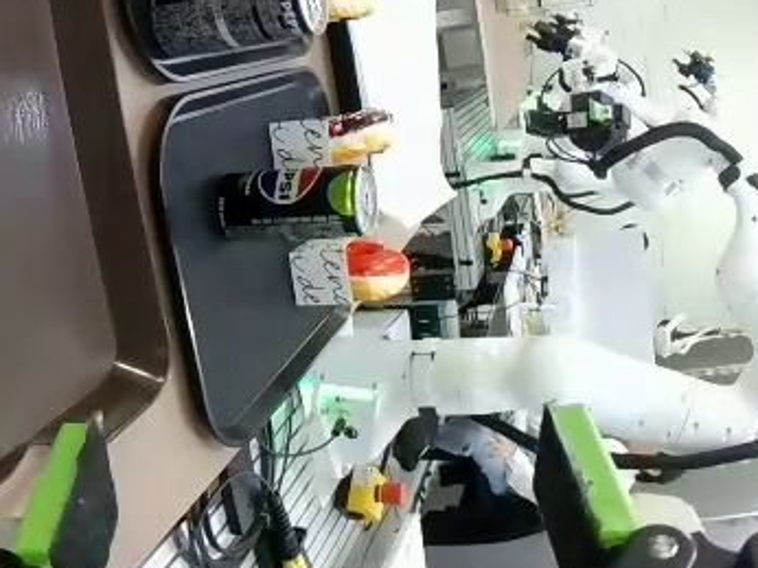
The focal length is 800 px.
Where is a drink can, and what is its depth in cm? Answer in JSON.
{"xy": [318, 200], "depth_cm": 54.3}
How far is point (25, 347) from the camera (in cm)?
38.3
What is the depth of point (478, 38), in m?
2.442
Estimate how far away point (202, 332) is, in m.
0.549
